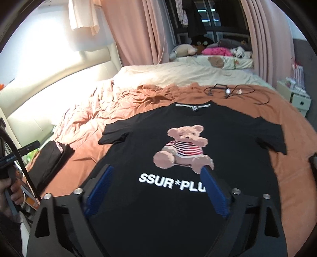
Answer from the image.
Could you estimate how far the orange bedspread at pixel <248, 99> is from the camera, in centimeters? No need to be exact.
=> Approximately 54 centimeters
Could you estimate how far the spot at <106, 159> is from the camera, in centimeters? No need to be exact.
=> Approximately 43 centimeters
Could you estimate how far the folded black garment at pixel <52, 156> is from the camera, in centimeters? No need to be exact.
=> Approximately 46 centimeters
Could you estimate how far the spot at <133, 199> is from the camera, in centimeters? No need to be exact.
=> Approximately 28 centimeters
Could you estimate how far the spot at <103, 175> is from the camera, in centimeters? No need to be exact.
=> Approximately 9 centimeters
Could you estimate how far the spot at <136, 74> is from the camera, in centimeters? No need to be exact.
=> Approximately 119 centimeters
